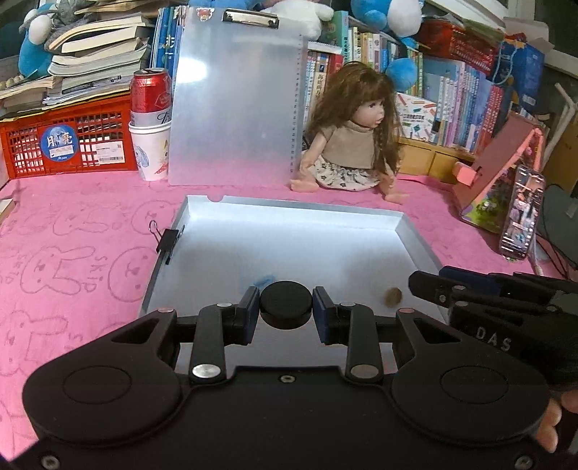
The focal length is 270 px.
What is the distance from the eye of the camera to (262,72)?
0.408m

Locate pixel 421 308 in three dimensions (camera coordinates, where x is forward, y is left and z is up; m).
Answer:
(0.268, -0.150, -0.090)

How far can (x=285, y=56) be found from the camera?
0.408 meters

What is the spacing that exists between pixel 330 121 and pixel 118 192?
0.374m

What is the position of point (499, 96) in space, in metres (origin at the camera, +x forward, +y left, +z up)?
(0.513, -0.597, 0.371)

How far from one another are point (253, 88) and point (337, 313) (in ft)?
1.367

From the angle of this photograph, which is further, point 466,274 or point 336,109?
point 336,109

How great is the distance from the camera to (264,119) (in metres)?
0.429

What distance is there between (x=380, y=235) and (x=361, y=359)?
0.322 meters

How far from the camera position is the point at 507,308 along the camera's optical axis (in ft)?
0.344

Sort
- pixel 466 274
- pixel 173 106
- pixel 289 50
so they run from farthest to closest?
pixel 289 50
pixel 173 106
pixel 466 274

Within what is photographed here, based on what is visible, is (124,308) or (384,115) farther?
(384,115)

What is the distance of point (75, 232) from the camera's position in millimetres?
280

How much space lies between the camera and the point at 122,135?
15.86 inches

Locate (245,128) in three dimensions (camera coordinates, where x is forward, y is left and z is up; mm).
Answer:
(423, 69, 166)

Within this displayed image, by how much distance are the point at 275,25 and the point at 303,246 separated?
38.6cm

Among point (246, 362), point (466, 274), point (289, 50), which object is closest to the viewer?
point (466, 274)

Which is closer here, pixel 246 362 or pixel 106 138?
pixel 246 362

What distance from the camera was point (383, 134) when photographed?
44.7 cm

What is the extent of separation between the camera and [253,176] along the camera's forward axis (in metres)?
0.441

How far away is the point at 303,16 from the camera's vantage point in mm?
415

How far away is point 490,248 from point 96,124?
76.1 centimetres

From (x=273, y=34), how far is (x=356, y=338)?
19.28 inches
